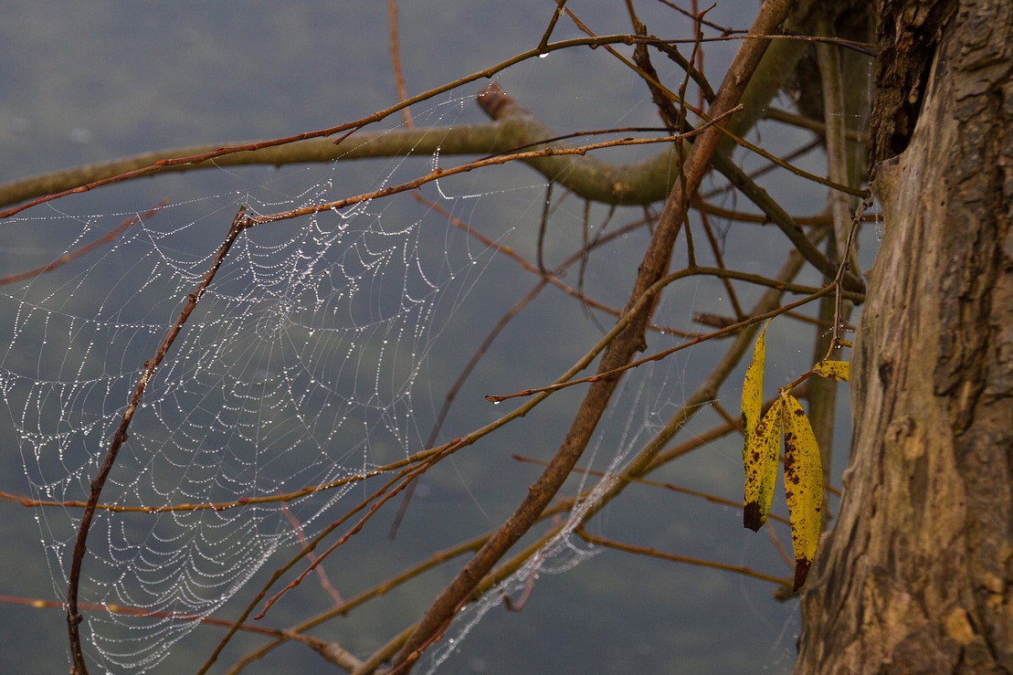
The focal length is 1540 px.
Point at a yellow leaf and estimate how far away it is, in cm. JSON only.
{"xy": [803, 484], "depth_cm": 58.2}
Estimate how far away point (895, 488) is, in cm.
52.1
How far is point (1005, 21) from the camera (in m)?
0.534
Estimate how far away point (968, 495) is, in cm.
50.7
